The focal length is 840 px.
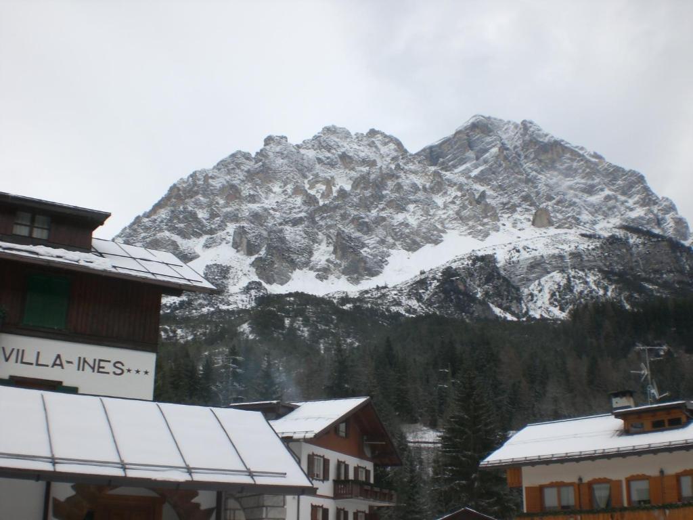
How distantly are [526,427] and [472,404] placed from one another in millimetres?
25683

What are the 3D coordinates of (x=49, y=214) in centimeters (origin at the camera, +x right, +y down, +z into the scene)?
(-864, -131, 2430)

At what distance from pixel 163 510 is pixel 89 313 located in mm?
7620

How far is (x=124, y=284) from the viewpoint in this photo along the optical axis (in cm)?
2350

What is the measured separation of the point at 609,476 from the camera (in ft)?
96.2

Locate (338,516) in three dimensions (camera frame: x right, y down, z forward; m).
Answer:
(-0.38, 12.68, 41.28)

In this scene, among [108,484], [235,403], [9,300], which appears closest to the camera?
[108,484]

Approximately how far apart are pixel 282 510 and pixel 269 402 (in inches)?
983

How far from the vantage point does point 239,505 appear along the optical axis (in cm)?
1659

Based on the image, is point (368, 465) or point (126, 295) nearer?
point (126, 295)

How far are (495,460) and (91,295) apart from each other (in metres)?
16.5

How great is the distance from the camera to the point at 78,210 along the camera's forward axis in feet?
79.6

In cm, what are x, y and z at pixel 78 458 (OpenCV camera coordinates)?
(-444, 328, 1385)

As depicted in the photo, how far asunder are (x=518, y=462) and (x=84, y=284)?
17.0 meters

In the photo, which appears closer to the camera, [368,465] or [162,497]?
[162,497]

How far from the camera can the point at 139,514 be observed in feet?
54.4

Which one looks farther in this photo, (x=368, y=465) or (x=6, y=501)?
(x=368, y=465)

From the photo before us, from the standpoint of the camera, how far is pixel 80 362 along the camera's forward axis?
22.4 meters

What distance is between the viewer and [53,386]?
22062 millimetres

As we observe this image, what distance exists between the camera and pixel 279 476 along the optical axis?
15.9 metres

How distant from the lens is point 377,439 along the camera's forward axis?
148 ft

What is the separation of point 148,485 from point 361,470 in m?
31.0

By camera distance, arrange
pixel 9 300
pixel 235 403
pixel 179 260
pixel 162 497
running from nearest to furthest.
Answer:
1. pixel 162 497
2. pixel 9 300
3. pixel 179 260
4. pixel 235 403
